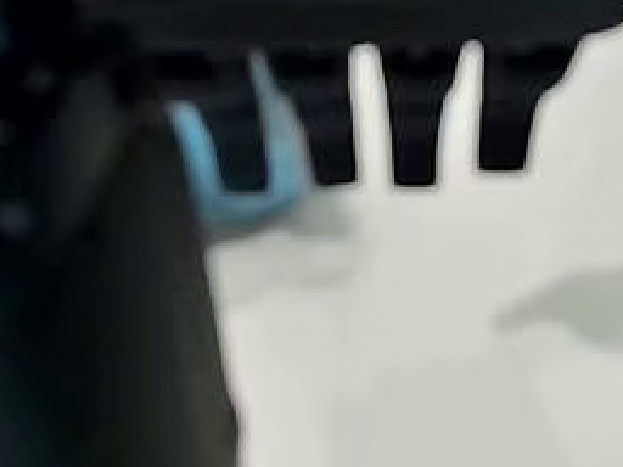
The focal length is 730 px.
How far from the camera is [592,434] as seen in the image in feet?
0.869

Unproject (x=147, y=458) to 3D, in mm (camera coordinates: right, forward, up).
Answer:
(-19, 91, -26)

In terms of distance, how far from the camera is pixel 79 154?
7.1 centimetres

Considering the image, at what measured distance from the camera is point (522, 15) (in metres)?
0.071

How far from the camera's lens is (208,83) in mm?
93

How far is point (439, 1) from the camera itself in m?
0.069

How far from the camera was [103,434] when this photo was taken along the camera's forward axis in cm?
8.4

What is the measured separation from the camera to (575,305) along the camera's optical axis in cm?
28.9

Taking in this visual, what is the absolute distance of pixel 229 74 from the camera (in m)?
0.092

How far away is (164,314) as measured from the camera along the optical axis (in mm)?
89

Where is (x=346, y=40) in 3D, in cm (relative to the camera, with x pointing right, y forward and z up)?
(0.4, 7.8, 2.1)

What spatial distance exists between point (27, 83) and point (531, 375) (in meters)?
0.264

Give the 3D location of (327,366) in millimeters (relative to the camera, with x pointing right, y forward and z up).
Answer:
(9, 389, -68)
